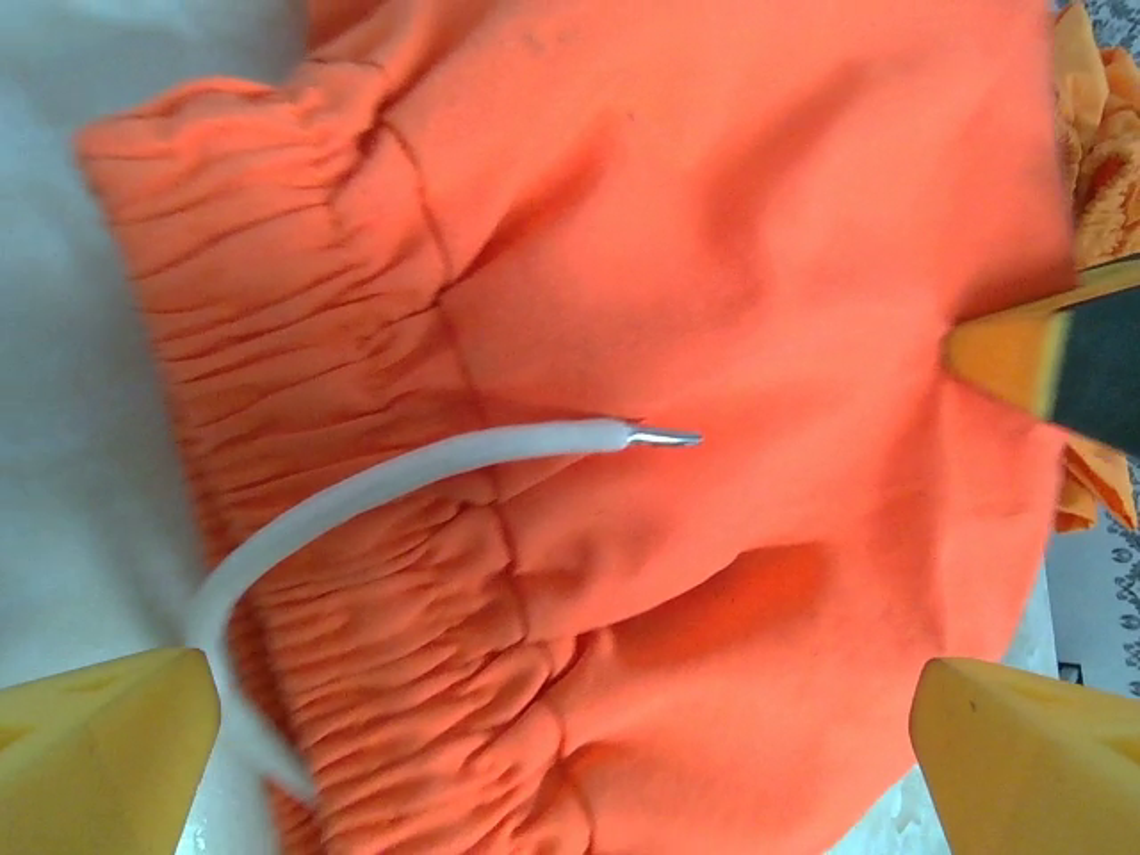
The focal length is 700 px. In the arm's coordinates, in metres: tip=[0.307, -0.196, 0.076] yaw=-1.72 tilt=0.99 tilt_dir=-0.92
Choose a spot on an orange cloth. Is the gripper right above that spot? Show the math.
Orange cloth: at (718, 218)
Going straight down, the gripper lands at: (418, 664)
Gap right in the image ≈ 0.061 m
Gap up in the image ≈ 0.095 m
Image right, in the arm's axes = (cos(yaw), sin(yaw)) = (cos(-1.72), sin(-1.72)) = (-0.149, -0.989)
Image up, in the arm's axes = (-sin(yaw), cos(yaw)) = (0.989, -0.149)
Move = gap right * image right + gap up * image up = 0.061 * (-0.149, -0.989) + 0.095 * (0.989, -0.149) = (0.085, -0.074) m
New position = tip + move = (0.307, -0.196) + (0.085, -0.074) = (0.392, -0.270) m
Length of the move = sqrt(0.085^2 + (-0.074)^2) = 0.113 m
Lined up (within 0.02 m)? 0.113 >= 0.02, so no
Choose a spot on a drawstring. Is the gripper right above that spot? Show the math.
Drawstring: at (469, 453)
Going straight down, the gripper lands at: (418, 664)
Gap right in the image ≈ -0.002 m
Gap up in the image ≈ 0.034 m
Image right, in the arm's axes = (cos(yaw), sin(yaw)) = (cos(-1.72), sin(-1.72)) = (-0.149, -0.989)
Image up, in the arm's axes = (-sin(yaw), cos(yaw)) = (0.989, -0.149)
Move = gap right * image right + gap up * image up = -0.002 * (-0.149, -0.989) + 0.034 * (0.989, -0.149) = (0.034, -0.003) m
New position = tip + move = (0.307, -0.196) + (0.034, -0.003) = (0.341, -0.199) m
Length of the move = sqrt(0.034^2 + (-0.003)^2) = 0.034 m
Lined up (within 0.02 m)? 0.034 >= 0.02, so no
